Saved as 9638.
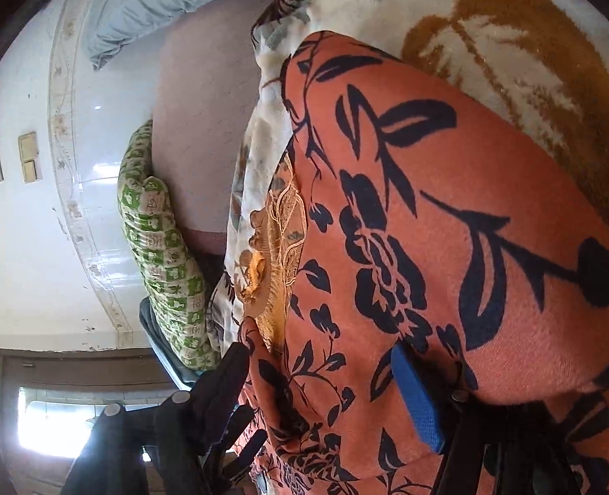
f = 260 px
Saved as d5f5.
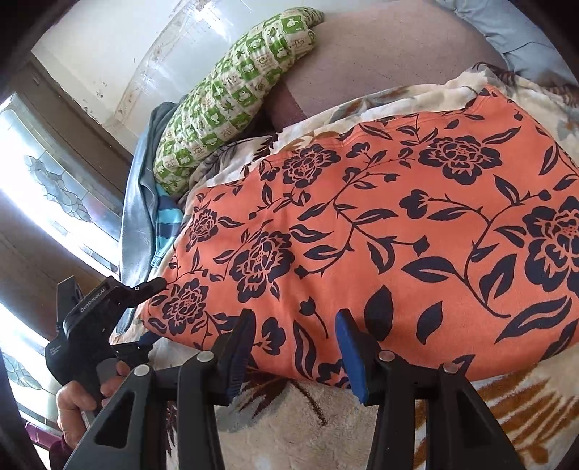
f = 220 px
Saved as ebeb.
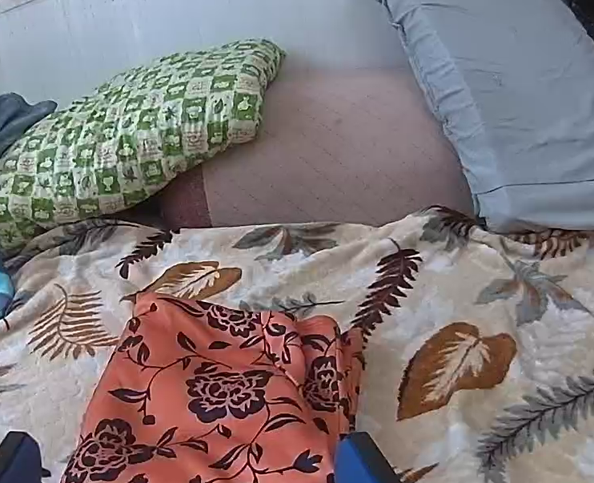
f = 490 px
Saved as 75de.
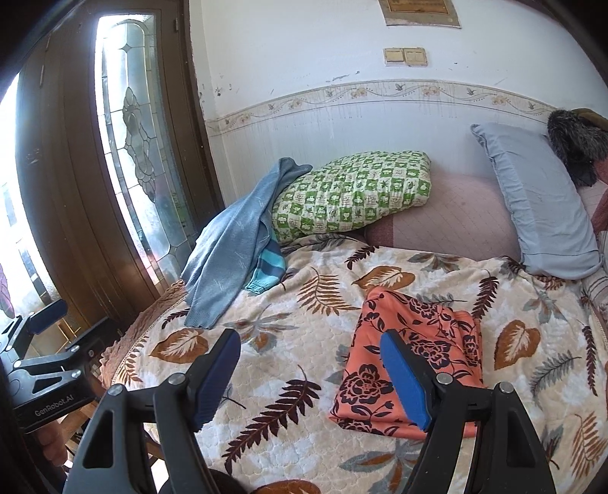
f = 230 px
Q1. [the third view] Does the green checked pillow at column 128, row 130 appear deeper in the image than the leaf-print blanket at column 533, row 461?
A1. yep

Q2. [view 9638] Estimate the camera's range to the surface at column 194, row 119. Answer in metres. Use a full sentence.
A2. Looking through the camera, the surface at column 194, row 119 is about 0.341 m away.

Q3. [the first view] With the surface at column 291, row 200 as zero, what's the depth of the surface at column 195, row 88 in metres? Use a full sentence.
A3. With the surface at column 291, row 200 set to zero depth, the surface at column 195, row 88 sits at 0.102 m.

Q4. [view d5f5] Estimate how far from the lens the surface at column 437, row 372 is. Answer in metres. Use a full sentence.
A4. The surface at column 437, row 372 is at a depth of 0.065 m.

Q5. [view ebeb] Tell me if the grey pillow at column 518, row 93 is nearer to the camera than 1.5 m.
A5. yep

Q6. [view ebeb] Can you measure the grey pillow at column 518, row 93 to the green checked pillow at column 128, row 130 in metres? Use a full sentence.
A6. The real-world distance between the grey pillow at column 518, row 93 and the green checked pillow at column 128, row 130 is approximately 0.605 m.

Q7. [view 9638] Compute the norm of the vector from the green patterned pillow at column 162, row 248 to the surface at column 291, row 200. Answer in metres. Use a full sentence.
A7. Measured in 3D, the distance from the green patterned pillow at column 162, row 248 to the surface at column 291, row 200 is 0.337 m.

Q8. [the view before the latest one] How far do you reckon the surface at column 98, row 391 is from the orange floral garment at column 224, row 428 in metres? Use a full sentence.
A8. A straight line from the surface at column 98, row 391 to the orange floral garment at column 224, row 428 would be 0.128 m long.

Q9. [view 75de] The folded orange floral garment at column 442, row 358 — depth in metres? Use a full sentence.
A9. The camera is separated from the folded orange floral garment at column 442, row 358 by 0.306 m.

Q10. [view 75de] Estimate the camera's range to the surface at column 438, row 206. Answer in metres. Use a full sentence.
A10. The distance between the lens and the surface at column 438, row 206 is 0.622 m.

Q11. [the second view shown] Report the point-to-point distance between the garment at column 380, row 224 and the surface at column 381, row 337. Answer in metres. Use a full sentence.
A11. The direct distance between the garment at column 380, row 224 and the surface at column 381, row 337 works out to 0.080 m.

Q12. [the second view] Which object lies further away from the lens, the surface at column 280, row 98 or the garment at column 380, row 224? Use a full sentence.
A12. Ranking the surface at column 280, row 98 and the garment at column 380, row 224 by depth, the farther comes out as the surface at column 280, row 98.

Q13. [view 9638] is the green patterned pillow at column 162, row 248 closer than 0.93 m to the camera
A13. yep

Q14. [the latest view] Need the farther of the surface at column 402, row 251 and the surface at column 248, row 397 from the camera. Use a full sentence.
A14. As for the surface at column 402, row 251 and the surface at column 248, row 397, the farther away is the surface at column 402, row 251.

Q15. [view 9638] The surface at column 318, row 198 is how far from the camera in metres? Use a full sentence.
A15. The camera is separated from the surface at column 318, row 198 by 0.156 m.

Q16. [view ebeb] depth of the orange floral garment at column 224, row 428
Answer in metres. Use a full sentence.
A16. The depth at the orange floral garment at column 224, row 428 is 0.386 m.

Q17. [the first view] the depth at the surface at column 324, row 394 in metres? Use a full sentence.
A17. The distance between the camera and the surface at column 324, row 394 comes out to 0.154 m.

